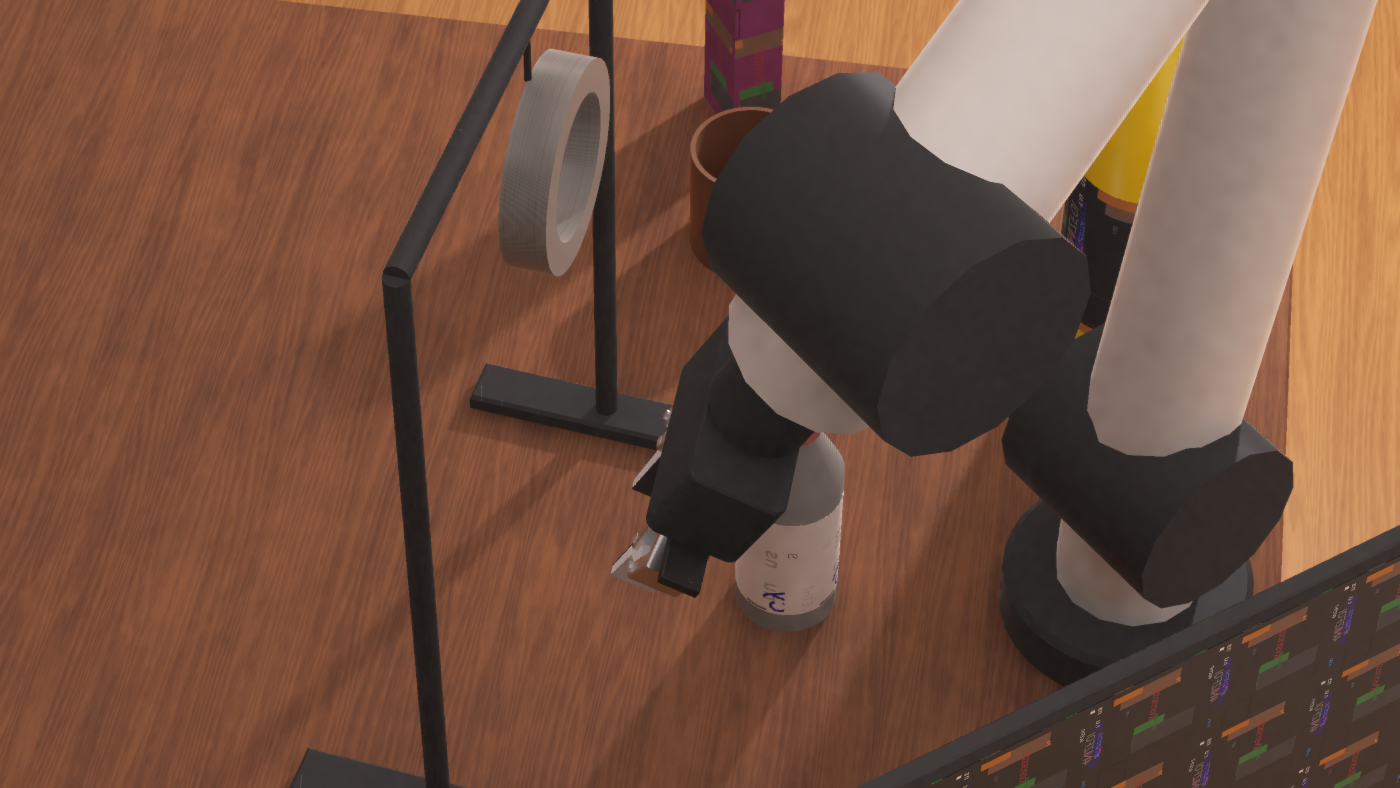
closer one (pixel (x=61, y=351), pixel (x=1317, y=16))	Pixel (x=1317, y=16)
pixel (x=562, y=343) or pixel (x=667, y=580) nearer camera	Pixel (x=667, y=580)
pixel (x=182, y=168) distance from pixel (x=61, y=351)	0.17 meters
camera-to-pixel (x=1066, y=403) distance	1.71 meters
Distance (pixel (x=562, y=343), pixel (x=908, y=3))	1.23 meters
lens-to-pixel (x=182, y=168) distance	2.06 meters
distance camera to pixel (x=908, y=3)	3.10 meters
